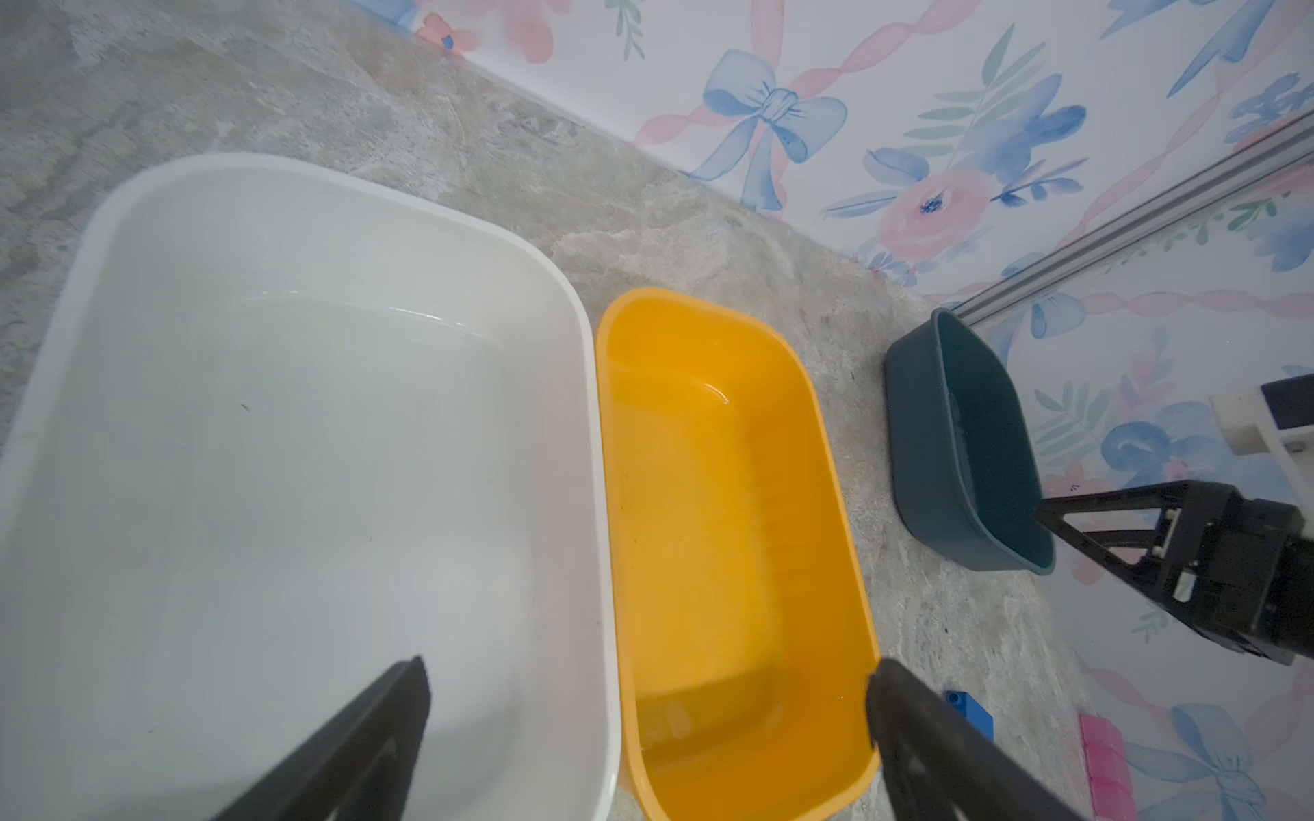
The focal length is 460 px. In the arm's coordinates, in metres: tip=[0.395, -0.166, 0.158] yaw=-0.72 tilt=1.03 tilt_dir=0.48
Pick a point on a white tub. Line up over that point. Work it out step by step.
White tub: pixel (284, 462)
Going straight down, the gripper lands at: (476, 676)
Gap right in the picture ≈ -0.091 m
Gap up in the picture ≈ 0.075 m
Picture right, in the arm's axes = (cos(yaw), sin(yaw)) = (cos(-0.72), sin(-0.72)) = (0.752, -0.659)
Picture up, in the arm's axes = (-sin(yaw), cos(yaw)) = (0.659, 0.752)
Move = gap right · picture right + gap up · picture up = -0.091 · (0.752, -0.659) + 0.075 · (0.659, 0.752) = (-0.019, 0.116) m
New position = tip + move = (0.395, -0.166) + (-0.019, 0.116) = (0.376, -0.050) m
Length of the move = √((-0.019)² + 0.116²) = 0.118 m
Lined up to begin with (within 0.02 m)? 0.118 ≥ 0.02, so no
